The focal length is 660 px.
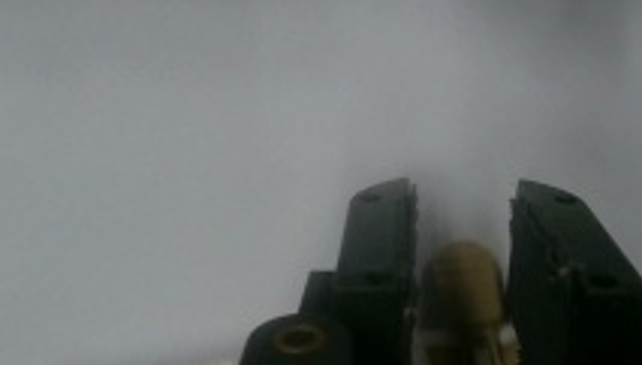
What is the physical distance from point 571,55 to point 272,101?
5.7 centimetres

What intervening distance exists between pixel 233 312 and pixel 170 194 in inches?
0.99

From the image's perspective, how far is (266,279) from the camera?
12.1 centimetres

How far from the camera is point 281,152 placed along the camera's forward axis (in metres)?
0.125

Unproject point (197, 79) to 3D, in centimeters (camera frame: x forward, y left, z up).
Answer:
(13.0, 2.3, 1.9)

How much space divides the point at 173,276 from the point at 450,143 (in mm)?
56

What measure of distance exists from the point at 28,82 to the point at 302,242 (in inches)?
2.47

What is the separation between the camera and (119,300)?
0.124 metres

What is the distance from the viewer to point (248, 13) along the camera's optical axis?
13.1cm

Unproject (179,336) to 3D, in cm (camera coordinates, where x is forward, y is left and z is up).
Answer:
(12.1, 2.5, -2.8)

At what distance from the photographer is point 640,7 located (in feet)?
0.392

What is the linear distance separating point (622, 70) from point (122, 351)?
0.346 feet

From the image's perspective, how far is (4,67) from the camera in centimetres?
13.7

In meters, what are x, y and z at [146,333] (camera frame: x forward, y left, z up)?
(0.122, 0.031, -0.027)

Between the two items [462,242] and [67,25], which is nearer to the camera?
[462,242]

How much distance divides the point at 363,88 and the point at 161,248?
4.8 cm

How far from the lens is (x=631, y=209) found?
0.113 metres

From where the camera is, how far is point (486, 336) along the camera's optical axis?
97mm

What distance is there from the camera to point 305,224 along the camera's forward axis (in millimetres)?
121

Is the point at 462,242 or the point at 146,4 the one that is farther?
the point at 146,4
